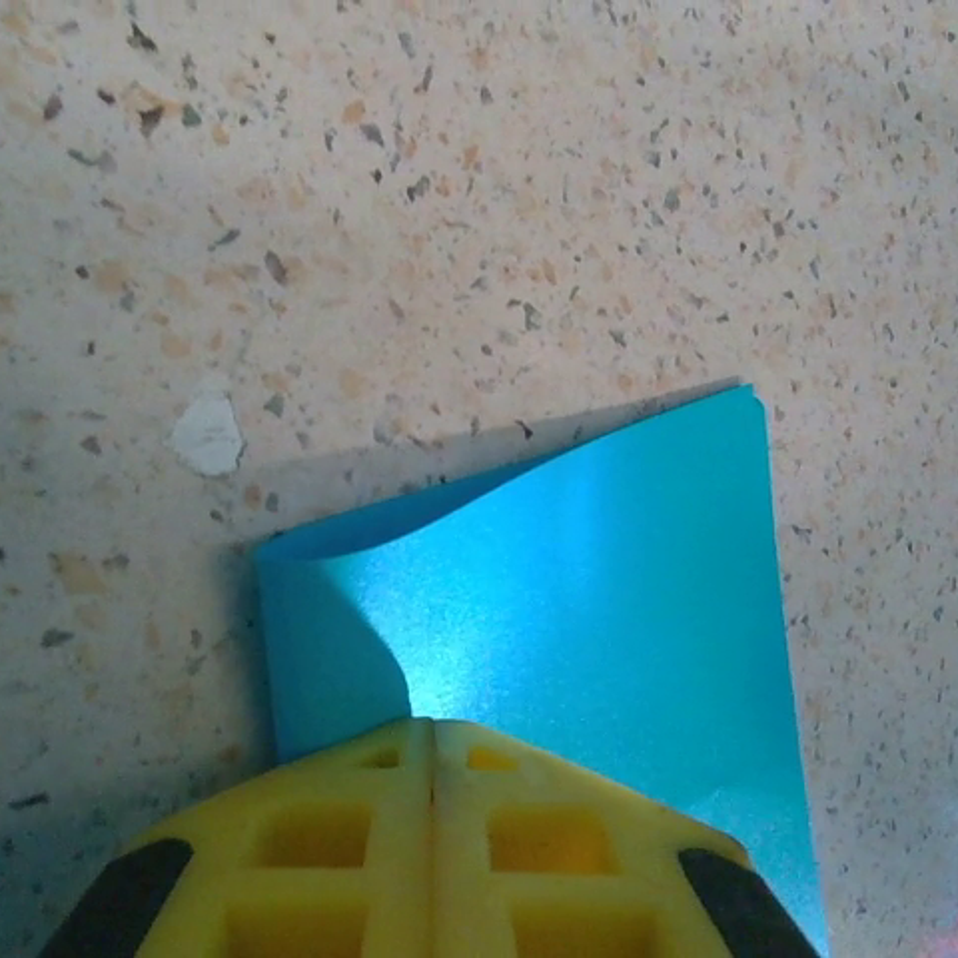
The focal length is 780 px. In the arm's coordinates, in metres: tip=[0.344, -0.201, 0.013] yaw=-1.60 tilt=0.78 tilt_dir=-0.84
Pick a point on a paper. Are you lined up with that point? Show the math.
Paper: at (577, 599)
Spot straight below the gripper: (417, 756)
Offset right in the image ≈ 0.023 m
Offset up in the image ≈ 0.019 m
Image right, in the arm's axes = (cos(yaw), sin(yaw)) = (cos(-1.60), sin(-1.60)) = (-0.029, -1.000)
Image up, in the arm's axes = (-sin(yaw), cos(yaw)) = (1.000, -0.029)
Move = offset right × image right + offset up × image up = 0.023 × (-0.029, -1.000) + 0.019 × (1.000, -0.029) = (0.018, -0.024) m
Goal = tip + move = (0.344, -0.201) + (0.018, -0.024) = (0.362, -0.225) m
Length of the move = √(0.018² + (-0.024)²) = 0.030 m
Lined up (within 0.02 m)? 0.030 ≥ 0.02, so no
